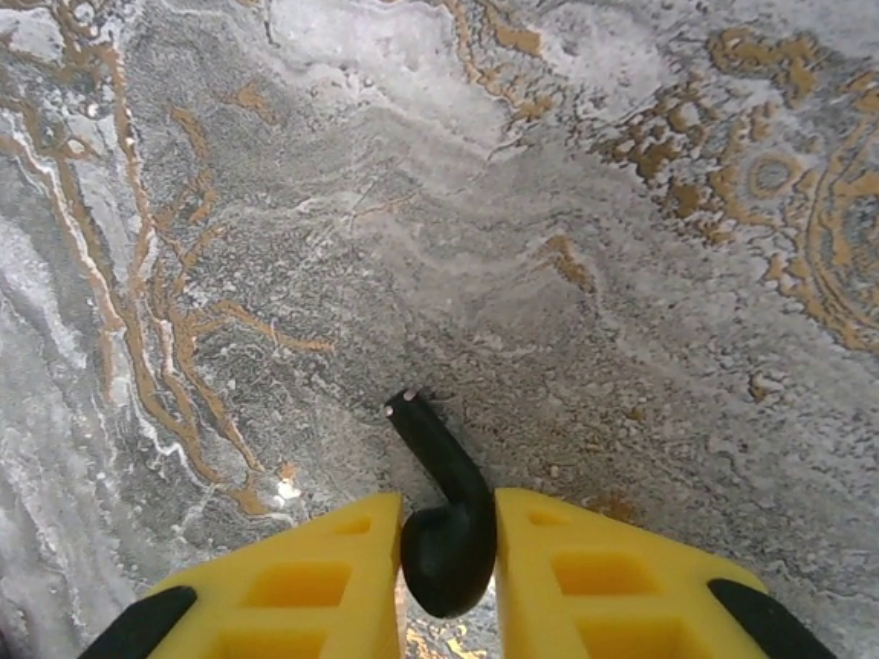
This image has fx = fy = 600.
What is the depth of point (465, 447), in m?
0.09
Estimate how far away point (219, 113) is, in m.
0.09
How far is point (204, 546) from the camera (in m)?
0.11
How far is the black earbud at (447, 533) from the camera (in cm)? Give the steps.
Actual size ≈ 2.9 cm
Endpoints: (437, 418), (455, 615)
Size in pixels = √((455 − 437)² + (615 − 418)²) = 198 px
Distance = focal length × actual size ÷ size in pixels = 600 × 2.9 ÷ 198 = 8.8 cm
